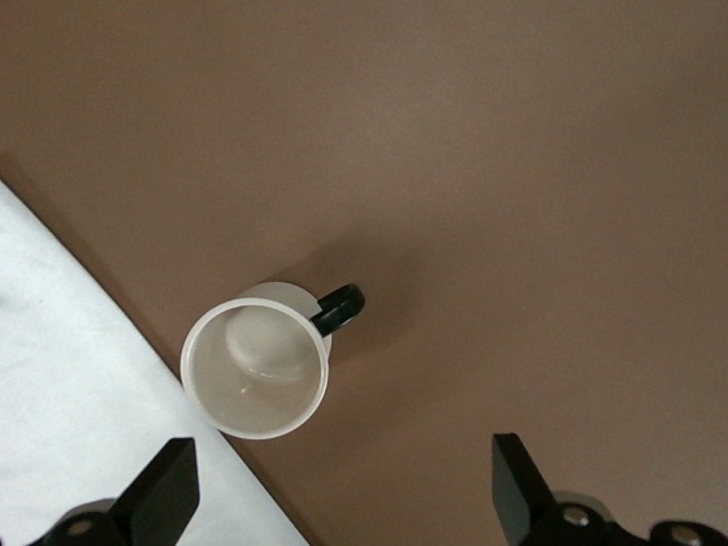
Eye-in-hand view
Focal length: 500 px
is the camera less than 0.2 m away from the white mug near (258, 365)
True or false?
false
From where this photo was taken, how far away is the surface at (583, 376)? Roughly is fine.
~0.42 m
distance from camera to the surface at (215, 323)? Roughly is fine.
~0.38 m
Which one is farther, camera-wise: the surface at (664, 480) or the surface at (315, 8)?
the surface at (664, 480)
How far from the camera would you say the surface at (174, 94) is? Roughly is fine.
~0.38 m
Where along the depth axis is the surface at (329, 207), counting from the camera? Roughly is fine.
~0.40 m
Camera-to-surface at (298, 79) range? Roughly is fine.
~0.38 m
